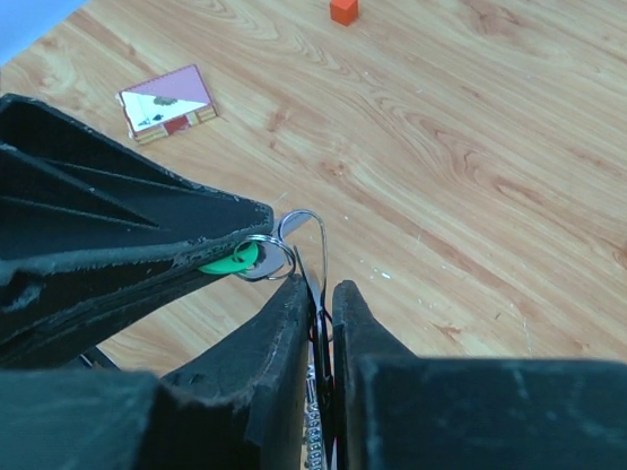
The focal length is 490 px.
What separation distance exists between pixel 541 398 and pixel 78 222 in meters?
0.120

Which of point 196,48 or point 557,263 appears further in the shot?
point 196,48

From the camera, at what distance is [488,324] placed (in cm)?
42.2

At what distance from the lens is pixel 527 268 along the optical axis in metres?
0.440

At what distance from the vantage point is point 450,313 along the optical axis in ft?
1.409

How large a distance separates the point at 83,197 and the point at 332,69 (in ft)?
1.545

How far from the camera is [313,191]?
1.610 feet

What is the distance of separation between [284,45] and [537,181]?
1.070 ft

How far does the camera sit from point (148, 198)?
141mm

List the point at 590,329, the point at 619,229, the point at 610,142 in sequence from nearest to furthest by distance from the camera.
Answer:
the point at 590,329, the point at 619,229, the point at 610,142

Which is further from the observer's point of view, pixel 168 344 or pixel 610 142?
pixel 610 142

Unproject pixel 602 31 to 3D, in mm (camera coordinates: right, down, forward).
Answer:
(342, -241, 546)

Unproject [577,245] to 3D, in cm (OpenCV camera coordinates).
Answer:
(25.1, 1.0, 44.4)

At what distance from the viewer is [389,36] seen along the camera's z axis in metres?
0.567

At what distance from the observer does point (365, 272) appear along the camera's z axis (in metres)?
0.451

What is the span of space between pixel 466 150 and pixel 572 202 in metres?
0.116

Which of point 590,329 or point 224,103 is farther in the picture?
point 224,103

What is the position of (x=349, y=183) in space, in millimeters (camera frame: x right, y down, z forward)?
(37, -52, 491)

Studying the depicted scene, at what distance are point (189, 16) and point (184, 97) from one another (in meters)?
0.146

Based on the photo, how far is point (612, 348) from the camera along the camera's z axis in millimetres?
404

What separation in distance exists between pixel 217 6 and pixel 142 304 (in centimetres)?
57.3

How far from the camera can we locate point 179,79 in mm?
537

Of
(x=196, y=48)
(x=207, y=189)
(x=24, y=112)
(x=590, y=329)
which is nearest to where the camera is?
(x=24, y=112)
